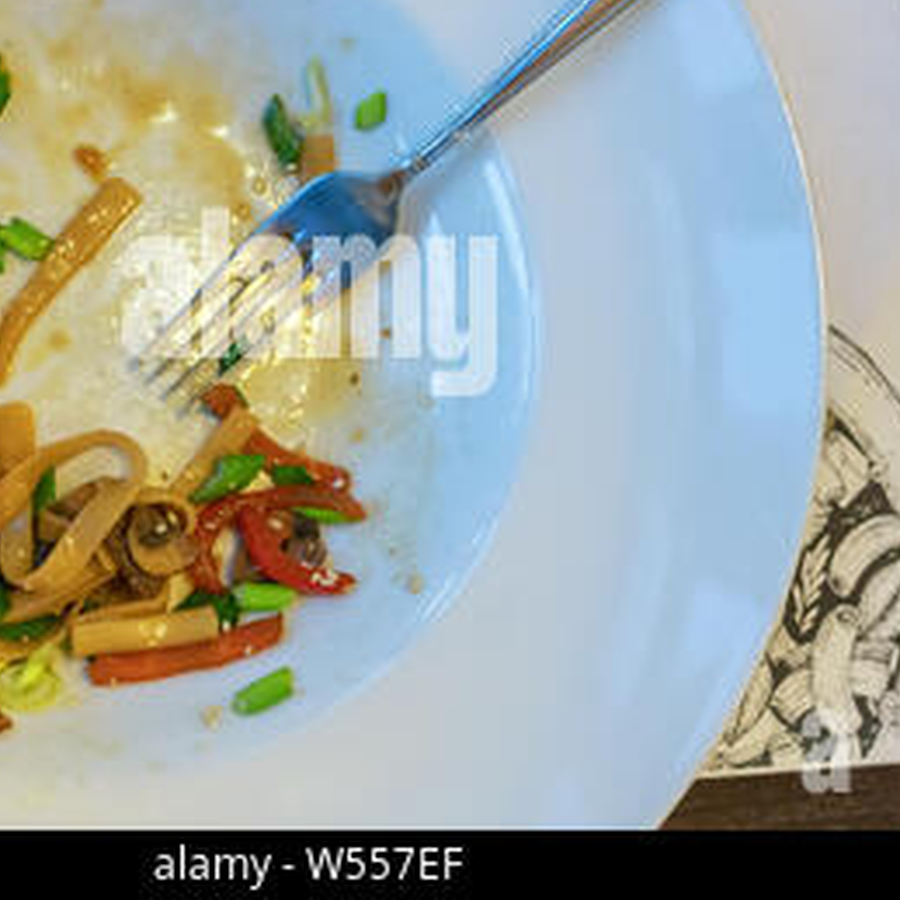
### Estimate the actual length of the red bell pepper strip at [185, 655].
about 3.7 cm

